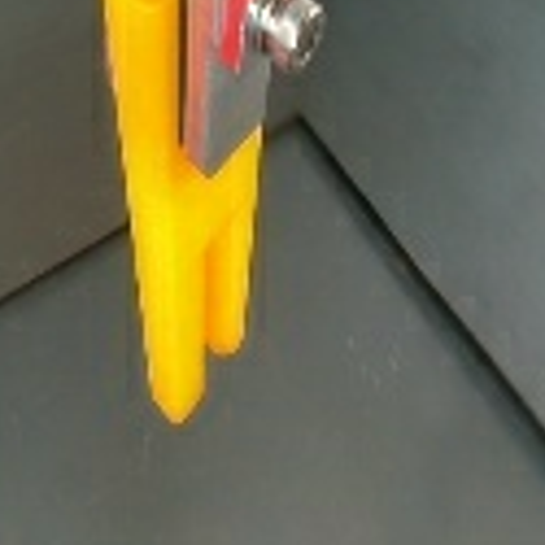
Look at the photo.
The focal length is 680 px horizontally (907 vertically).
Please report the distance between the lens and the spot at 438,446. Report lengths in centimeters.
38
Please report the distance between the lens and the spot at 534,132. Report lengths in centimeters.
39
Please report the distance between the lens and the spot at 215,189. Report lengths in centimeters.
17
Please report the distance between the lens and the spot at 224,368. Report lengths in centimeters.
37
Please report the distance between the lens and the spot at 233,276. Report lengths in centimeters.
21
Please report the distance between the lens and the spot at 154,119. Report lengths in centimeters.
13
